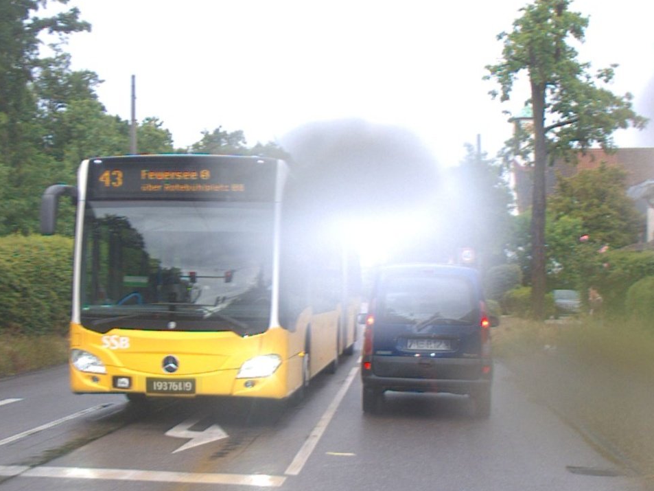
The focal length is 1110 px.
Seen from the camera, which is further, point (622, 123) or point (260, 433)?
point (622, 123)

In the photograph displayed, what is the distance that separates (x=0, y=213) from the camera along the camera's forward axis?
34660mm

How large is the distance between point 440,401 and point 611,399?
2.42 meters

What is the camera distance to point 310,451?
9.94 m

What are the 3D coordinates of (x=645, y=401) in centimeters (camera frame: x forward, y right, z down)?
(1064, 299, 140)

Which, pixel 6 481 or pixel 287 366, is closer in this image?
pixel 6 481

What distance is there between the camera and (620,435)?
1163 cm

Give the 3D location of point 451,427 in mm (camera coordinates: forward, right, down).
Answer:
(12225, 1354, 1900)

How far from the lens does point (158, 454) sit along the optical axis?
9.85 m

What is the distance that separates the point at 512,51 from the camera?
89.0 ft

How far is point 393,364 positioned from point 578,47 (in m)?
19.2

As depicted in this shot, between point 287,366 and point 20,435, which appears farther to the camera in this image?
point 287,366

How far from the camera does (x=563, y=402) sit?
50.0ft

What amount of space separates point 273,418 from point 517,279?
2174 inches

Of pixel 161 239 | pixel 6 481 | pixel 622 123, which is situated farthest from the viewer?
pixel 622 123

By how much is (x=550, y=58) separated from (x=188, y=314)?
17088mm

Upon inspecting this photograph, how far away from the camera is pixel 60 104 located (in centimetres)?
7733

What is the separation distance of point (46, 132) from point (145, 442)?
6406 centimetres

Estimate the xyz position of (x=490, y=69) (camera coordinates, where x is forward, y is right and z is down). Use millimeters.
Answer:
(29111, 4187, -4339)

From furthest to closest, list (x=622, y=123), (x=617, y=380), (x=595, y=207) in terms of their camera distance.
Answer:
(x=595, y=207), (x=622, y=123), (x=617, y=380)

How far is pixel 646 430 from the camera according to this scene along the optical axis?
1062 cm

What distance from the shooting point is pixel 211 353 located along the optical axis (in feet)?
40.1

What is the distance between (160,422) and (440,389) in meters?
3.59
